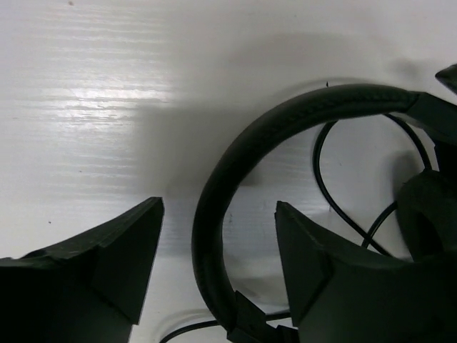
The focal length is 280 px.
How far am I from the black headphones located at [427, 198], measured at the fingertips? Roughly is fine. The black headphones located at [427, 198] is 11 centimeters away.
